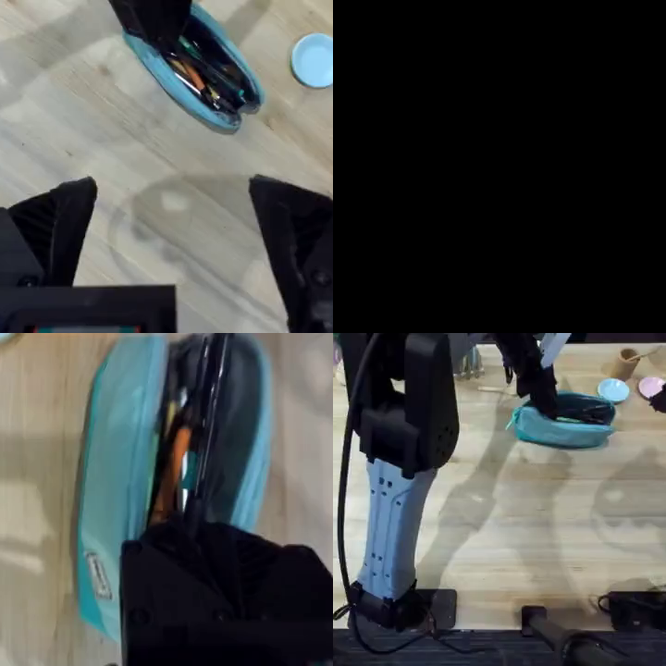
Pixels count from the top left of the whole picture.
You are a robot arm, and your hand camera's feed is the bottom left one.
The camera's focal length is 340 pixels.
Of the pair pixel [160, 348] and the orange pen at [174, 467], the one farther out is the orange pen at [174, 467].
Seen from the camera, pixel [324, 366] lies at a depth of 33.9 cm.
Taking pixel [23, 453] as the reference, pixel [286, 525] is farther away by 7.4 cm.
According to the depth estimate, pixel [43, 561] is 25.0 cm from the camera.
